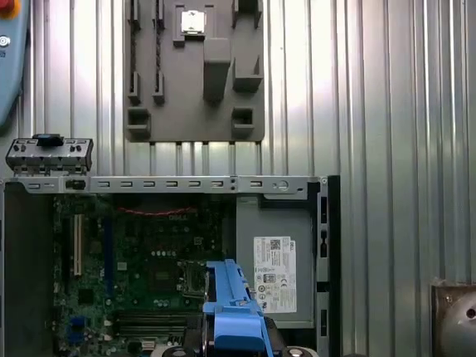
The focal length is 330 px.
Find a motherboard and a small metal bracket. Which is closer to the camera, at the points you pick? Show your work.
Motherboard: at (132, 255), depth: about 47.3 cm
Small metal bracket: at (43, 154), depth: about 35.8 cm
Compare the depths: 35.8 < 47.3
Closer: small metal bracket
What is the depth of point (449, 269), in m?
0.50
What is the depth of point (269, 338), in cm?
12.5
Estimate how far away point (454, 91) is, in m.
0.50
